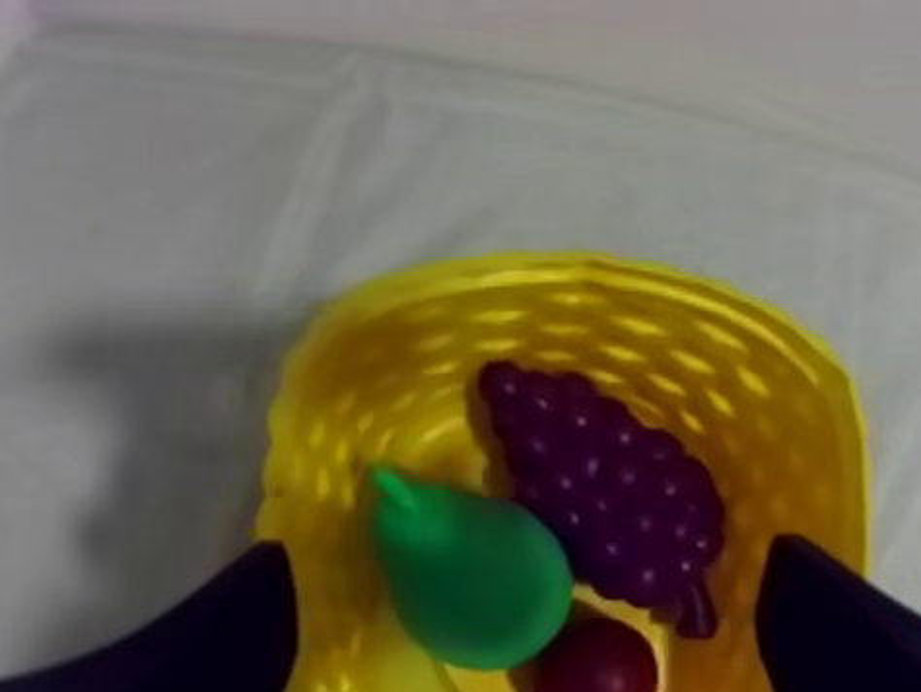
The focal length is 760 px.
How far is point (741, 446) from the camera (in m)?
0.288
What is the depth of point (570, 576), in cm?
27.7
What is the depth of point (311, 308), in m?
0.358
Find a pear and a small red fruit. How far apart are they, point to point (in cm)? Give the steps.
Pear: pixel (469, 572), depth ≈ 26.3 cm
Small red fruit: pixel (595, 669), depth ≈ 25.9 cm
Offset in the image plane ≈ 5.9 cm
Depth offset = 26.3 - 25.9 = 0.4 cm
Total distance = sqrt(offset in the image plane^2 + depth offset^2) = sqrt(5.9^2 + 0.4^2) = 5.9 cm
